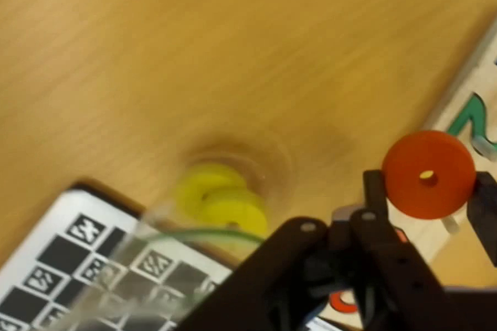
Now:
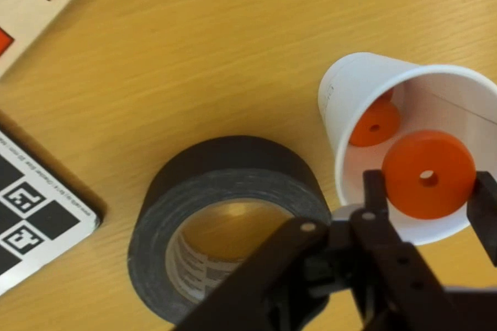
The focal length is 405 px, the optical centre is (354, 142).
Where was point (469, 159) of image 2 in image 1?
moved
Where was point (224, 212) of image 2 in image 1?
out of view
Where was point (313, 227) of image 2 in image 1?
on the gripper
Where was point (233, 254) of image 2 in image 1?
out of view
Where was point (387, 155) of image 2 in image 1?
moved
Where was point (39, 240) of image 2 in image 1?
out of view
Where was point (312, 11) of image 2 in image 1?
out of view
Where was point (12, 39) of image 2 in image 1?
hidden
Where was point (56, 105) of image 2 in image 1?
hidden
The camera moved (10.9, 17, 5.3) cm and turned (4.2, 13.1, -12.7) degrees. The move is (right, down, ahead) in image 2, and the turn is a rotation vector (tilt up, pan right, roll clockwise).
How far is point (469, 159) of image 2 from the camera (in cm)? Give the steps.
Match in image 1: it moved, so can't triangulate
Depth ≈ 15.6 cm
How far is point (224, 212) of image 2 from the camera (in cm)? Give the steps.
Match in image 1: out of view, so can't triangulate
Depth ≈ 28.2 cm
